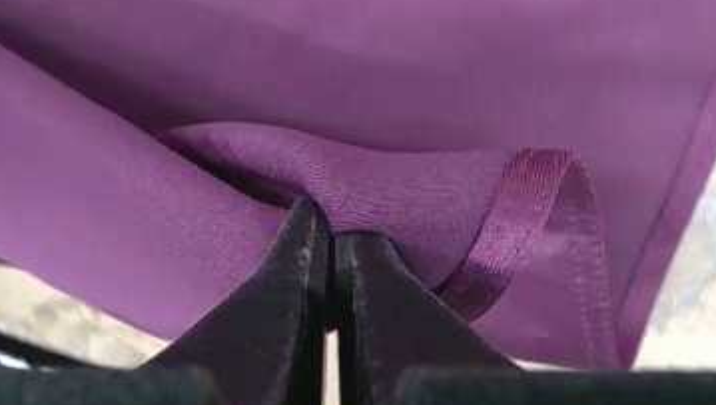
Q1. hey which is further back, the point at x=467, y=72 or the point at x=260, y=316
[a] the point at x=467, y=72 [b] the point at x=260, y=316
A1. [a]

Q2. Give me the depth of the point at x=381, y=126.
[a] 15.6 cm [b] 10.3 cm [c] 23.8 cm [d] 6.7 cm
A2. [c]

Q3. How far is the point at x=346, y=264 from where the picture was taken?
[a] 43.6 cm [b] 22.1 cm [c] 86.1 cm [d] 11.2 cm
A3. [d]

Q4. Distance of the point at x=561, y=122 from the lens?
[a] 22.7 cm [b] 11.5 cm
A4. [a]

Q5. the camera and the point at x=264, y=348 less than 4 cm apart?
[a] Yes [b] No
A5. [b]

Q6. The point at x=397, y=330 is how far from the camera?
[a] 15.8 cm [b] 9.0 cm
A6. [b]

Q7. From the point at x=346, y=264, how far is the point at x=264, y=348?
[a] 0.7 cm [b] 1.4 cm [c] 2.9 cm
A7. [c]

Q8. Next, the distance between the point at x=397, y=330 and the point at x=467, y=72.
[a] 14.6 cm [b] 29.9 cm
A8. [a]

